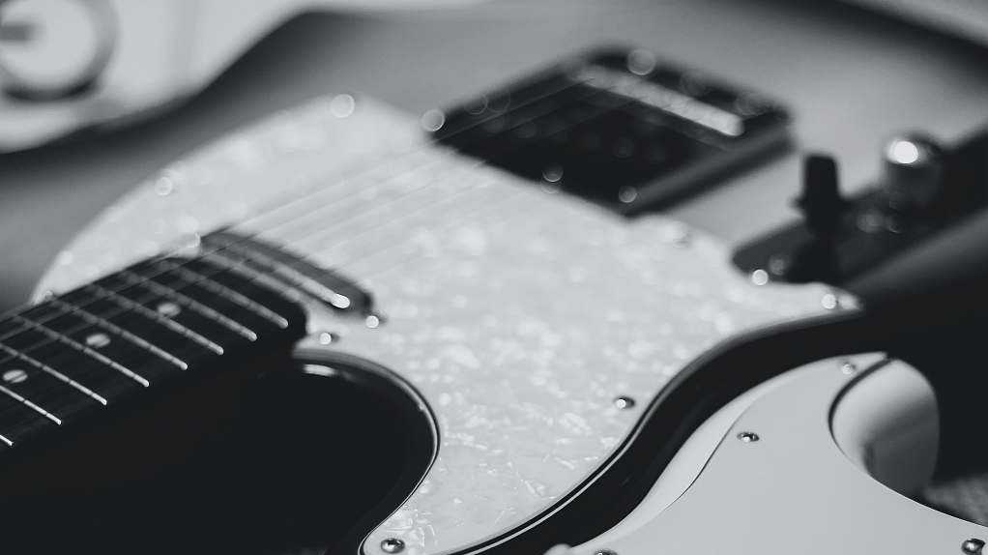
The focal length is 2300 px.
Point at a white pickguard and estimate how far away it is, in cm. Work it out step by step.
Location: (463, 300)
Edge pixels: (144, 184), (846, 306)
Apparent size = sqrt((846 - 144)^2 + (306 - 184)^2) = 713 px
Physical size ≈ 21.4 cm
Depth = focal length * physical size / apparent size = 2300 * 21.4 / 713 = 69.0 cm
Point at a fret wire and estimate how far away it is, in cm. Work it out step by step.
Location: (121, 333)
Edge pixels: (50, 298), (188, 366)
Apparent size = sqrt((188 - 50)^2 + (366 - 298)^2) = 154 px
Physical size ≈ 4.3 cm
Depth = focal length * physical size / apparent size = 2300 * 4.3 / 154 = 64.2 cm
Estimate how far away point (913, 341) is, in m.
0.688
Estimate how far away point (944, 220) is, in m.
0.737
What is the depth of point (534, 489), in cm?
60.0
